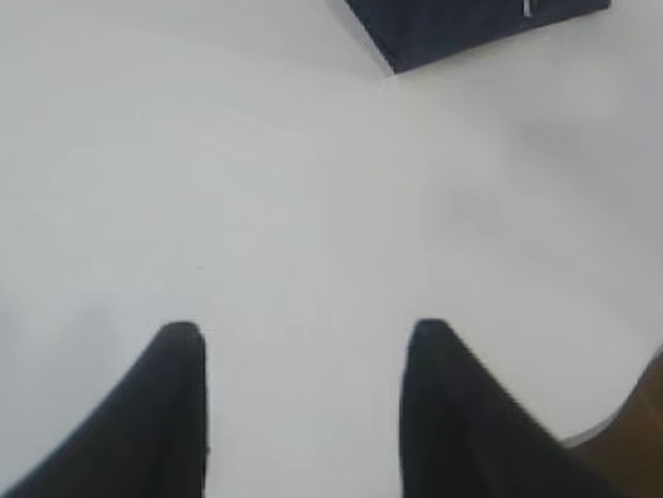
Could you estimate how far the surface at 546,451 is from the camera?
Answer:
~8.9cm
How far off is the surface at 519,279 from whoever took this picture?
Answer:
~40.1cm
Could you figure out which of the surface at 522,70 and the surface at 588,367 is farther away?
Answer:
the surface at 522,70
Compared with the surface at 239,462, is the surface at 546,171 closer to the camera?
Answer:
no
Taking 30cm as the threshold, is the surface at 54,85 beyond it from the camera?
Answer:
yes
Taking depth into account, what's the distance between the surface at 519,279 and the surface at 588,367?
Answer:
~4.6cm
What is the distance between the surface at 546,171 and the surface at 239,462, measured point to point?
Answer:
~19.1cm
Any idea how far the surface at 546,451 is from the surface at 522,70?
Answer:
~38.9cm
